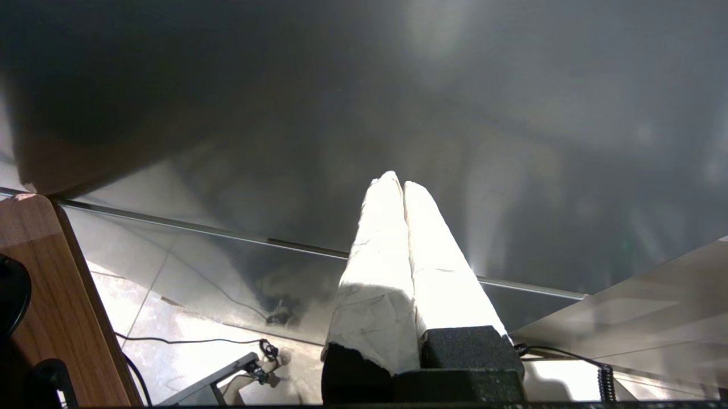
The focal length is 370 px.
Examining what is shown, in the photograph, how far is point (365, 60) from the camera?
142 millimetres
